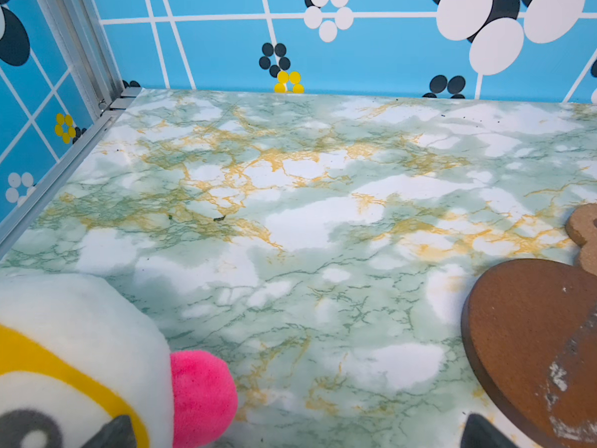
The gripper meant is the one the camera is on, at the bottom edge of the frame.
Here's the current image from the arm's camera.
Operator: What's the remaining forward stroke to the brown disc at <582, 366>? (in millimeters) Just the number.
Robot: 69
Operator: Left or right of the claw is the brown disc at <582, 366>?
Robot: right
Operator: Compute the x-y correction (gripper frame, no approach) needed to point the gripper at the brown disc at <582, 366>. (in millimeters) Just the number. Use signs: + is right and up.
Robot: 155, -48
